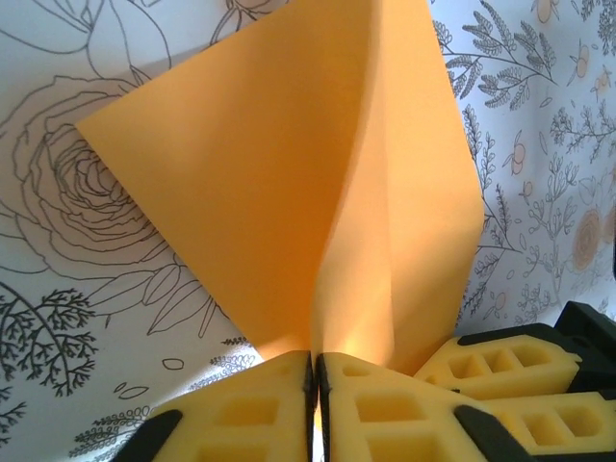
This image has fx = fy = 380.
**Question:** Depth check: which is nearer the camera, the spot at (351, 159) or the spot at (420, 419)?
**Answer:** The spot at (420, 419)

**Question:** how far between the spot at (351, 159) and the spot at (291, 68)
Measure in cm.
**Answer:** Around 2.8 centimeters

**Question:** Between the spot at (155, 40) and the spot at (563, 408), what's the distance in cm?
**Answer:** Around 14.7 centimeters

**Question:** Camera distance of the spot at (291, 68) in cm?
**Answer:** Around 9.1 centimeters

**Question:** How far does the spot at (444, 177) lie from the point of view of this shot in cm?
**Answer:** Around 13.1 centimeters

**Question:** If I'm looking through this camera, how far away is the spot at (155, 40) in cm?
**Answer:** Around 7.7 centimeters

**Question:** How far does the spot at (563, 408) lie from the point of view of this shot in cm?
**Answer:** Around 11.2 centimeters

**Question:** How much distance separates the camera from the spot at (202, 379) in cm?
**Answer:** Around 9.7 centimeters

